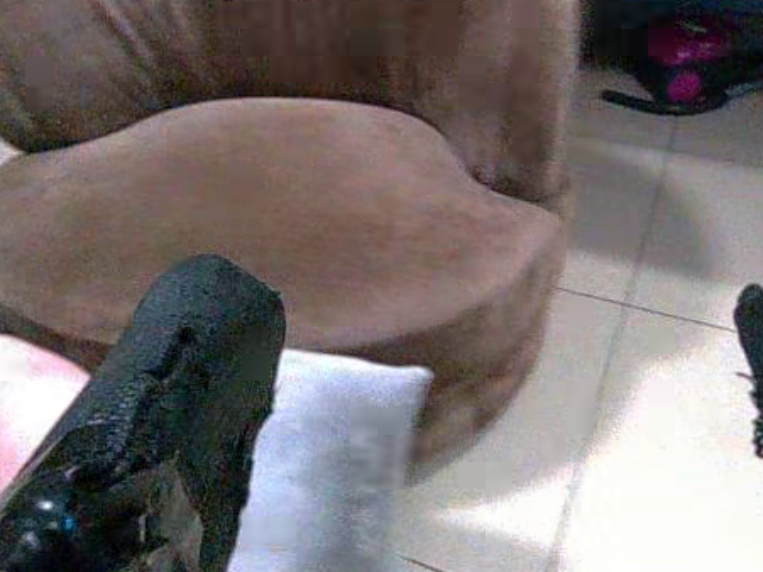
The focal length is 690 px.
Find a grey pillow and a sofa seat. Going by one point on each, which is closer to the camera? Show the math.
Grey pillow: at (323, 466), depth ≈ 60.1 cm
Sofa seat: at (257, 210), depth ≈ 76.8 cm
Comparison: 60.1 < 76.8
Closer: grey pillow
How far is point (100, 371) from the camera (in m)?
0.068
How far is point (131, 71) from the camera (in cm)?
98.6
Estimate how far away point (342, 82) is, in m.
1.010
